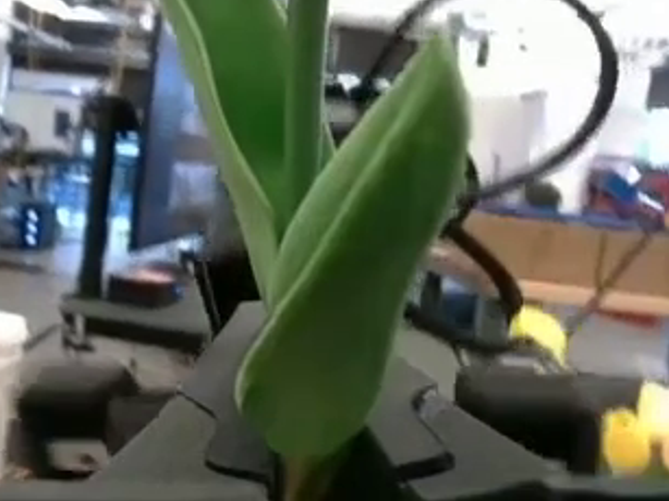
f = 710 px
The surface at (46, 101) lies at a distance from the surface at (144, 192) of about 4.52 m.
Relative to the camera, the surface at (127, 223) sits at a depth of 1.28 m.
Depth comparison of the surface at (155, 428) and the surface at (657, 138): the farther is the surface at (657, 138).
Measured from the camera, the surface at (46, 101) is 5.22 m away.
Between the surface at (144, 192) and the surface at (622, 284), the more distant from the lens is the surface at (622, 284).
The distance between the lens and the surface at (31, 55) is 5.14 m.
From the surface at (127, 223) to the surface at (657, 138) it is 4.07 m.
